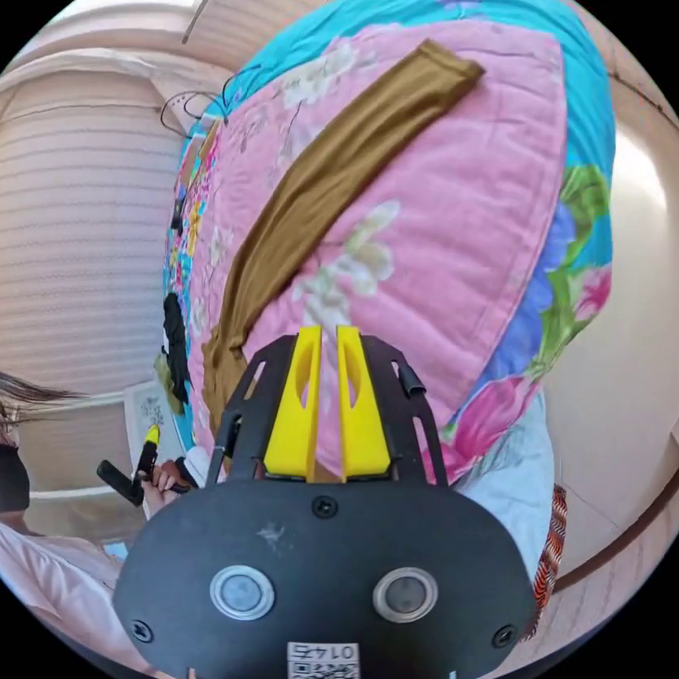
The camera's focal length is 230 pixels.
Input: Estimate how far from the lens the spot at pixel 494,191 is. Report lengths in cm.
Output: 10.8
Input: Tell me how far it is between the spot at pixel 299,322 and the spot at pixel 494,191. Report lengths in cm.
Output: 22.3
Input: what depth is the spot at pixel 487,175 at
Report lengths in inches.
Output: 4.3
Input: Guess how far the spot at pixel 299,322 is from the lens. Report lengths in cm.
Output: 26.2
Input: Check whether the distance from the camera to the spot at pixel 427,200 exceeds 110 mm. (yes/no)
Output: Yes.
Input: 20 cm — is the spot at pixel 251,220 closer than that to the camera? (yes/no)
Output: No.
